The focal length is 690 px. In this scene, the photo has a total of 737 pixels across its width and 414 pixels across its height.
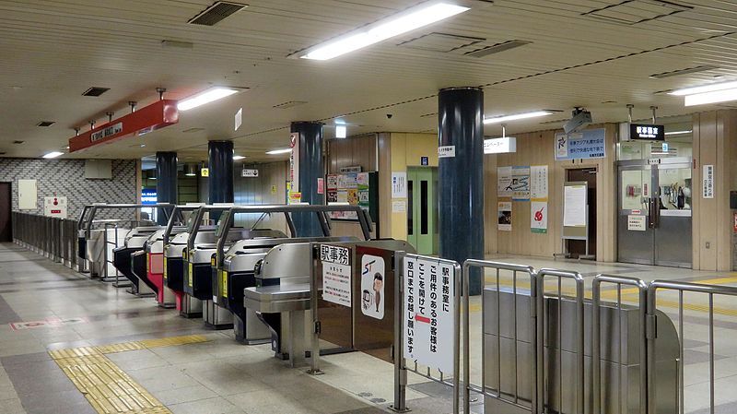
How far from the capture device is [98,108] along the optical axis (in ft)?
37.1

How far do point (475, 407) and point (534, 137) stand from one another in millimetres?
11590

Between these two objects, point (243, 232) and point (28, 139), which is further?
point (28, 139)

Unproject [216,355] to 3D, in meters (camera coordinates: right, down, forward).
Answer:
(-1.41, 1.37, 6.33)

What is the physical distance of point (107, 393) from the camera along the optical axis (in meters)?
5.12

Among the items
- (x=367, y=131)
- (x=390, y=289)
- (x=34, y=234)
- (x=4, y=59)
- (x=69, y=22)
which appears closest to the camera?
(x=390, y=289)

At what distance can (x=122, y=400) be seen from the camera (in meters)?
4.94

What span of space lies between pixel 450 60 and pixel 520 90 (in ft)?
8.38

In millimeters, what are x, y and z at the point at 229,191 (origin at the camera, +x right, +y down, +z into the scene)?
(-3643, -412, 18016)

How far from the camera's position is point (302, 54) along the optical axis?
719cm

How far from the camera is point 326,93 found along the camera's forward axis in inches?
394

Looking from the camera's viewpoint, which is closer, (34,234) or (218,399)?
(218,399)

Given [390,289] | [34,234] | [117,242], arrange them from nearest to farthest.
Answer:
[390,289] < [117,242] < [34,234]

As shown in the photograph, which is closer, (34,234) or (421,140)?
(421,140)

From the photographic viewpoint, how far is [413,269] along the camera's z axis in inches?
177

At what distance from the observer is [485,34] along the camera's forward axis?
20.9ft

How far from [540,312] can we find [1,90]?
28.2ft

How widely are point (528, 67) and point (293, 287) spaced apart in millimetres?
4005

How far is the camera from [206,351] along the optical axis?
6.49 metres

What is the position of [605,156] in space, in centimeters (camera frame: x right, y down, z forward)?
(479, -102, 1385)

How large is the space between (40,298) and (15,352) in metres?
3.74

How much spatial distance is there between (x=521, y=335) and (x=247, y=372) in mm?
2714

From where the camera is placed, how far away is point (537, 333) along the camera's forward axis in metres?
3.67
